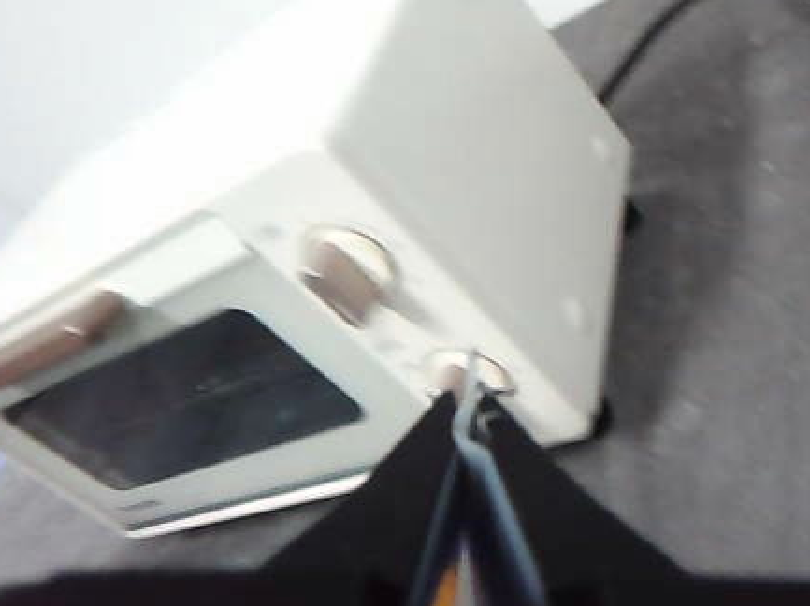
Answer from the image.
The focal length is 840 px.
Along the approach vector, what's the offset from the TCP to the oven at column 419, row 159? -> about 20.1 centimetres
Must the end effector translate rightward to align with the beige handle at column 30, row 348? Yes or no? -> no
how far do the fingers have to go forward to get to the beige handle at column 30, row 348 -> about 21.3 centimetres
Estimate the left/right move needed to align the gripper with the oven at column 419, row 159. -> left: 1.9 centimetres
